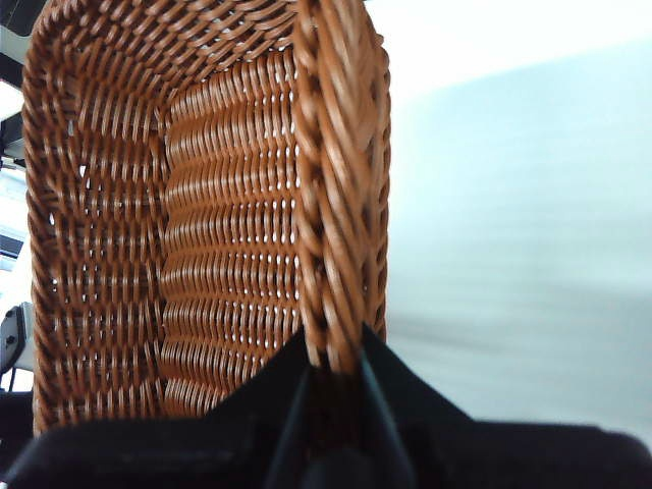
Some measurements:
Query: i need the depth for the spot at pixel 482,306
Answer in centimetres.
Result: About 29.3 cm.
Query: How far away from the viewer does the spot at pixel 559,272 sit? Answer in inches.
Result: About 10.6 in.
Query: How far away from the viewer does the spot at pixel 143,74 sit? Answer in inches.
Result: About 9.2 in.
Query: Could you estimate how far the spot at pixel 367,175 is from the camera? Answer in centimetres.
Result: About 11.1 cm.
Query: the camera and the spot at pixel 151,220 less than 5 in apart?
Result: Nope.
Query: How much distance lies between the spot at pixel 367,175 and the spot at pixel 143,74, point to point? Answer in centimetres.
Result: About 17.4 cm.
